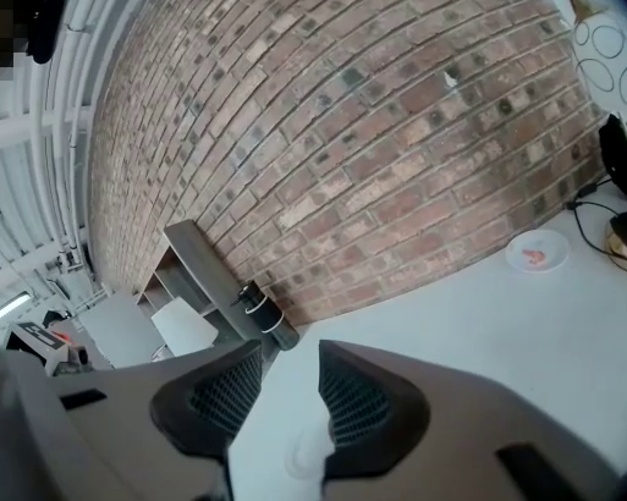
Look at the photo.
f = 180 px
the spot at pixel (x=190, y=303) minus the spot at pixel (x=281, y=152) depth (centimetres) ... 25.5
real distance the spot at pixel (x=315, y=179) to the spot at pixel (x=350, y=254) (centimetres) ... 21.4
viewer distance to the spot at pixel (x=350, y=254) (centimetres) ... 49.4
